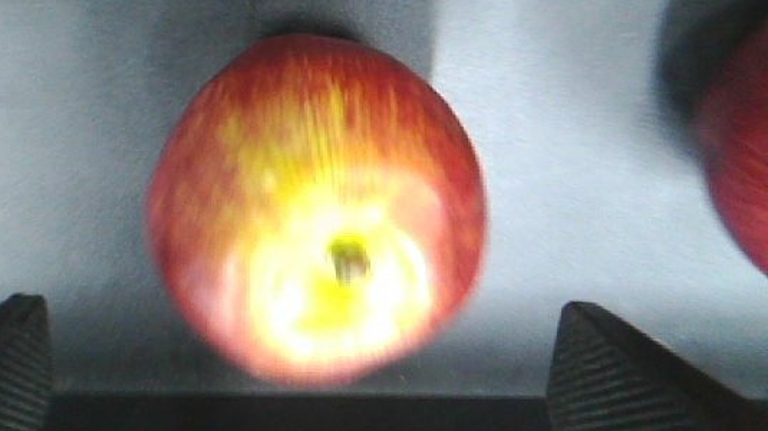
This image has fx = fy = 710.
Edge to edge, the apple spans 3 in.
